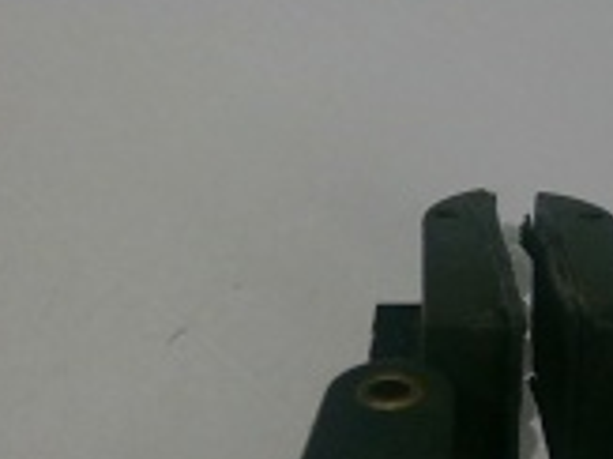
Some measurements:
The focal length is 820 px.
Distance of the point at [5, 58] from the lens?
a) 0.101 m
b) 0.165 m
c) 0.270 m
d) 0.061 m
c
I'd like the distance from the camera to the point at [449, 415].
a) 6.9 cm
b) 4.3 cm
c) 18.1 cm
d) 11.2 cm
a
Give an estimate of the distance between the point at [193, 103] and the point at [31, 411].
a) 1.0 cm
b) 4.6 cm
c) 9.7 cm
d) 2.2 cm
c
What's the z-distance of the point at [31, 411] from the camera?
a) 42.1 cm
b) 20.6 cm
b
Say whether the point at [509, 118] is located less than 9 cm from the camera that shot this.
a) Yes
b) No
b
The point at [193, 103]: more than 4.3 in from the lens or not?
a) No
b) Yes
b
